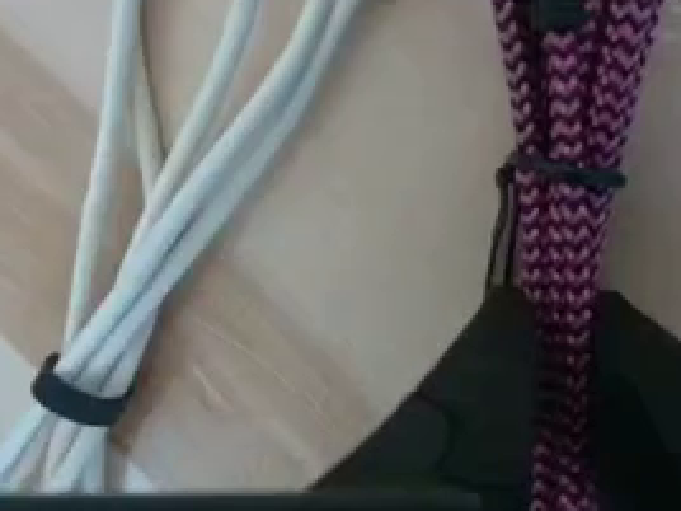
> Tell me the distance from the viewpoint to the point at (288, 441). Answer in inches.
About 5 inches.
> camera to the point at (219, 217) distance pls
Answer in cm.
About 11 centimeters.
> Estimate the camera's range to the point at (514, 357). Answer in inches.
About 3 inches.
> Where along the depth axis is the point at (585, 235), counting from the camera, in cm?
About 9 centimeters.
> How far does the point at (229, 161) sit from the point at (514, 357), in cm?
About 5 centimeters.
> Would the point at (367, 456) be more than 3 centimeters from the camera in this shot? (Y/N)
Y.
